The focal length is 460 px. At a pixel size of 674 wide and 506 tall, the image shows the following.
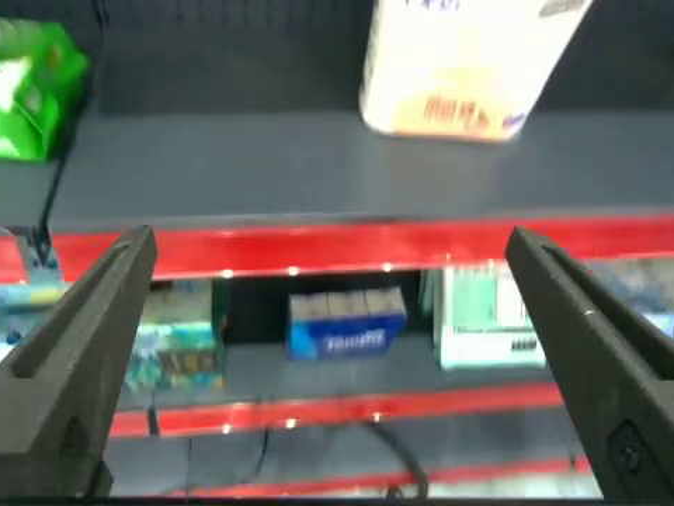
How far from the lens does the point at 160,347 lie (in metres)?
0.555

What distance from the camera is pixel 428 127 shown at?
42.3 centimetres

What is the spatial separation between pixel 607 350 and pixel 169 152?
0.364 meters

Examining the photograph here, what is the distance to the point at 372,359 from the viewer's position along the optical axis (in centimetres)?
72.8

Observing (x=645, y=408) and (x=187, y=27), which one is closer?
(x=645, y=408)

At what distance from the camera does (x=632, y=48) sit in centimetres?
58.2

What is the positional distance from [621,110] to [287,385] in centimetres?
54.4

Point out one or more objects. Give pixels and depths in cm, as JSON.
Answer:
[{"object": "standing paper pack", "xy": [469, 70], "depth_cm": 38.1}]

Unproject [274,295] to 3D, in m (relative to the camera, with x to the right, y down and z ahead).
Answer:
(-0.108, 0.074, 0.774)

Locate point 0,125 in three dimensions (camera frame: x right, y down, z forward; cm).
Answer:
(-25.9, -9.8, 33.1)

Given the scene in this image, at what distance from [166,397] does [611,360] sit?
684mm

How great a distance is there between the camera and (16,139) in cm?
33.9

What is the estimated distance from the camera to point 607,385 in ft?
0.287

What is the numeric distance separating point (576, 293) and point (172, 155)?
1.137 ft

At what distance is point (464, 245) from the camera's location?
37.4 centimetres

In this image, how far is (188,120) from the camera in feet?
1.349

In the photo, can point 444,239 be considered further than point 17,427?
Yes

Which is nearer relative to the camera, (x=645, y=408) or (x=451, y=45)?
(x=645, y=408)
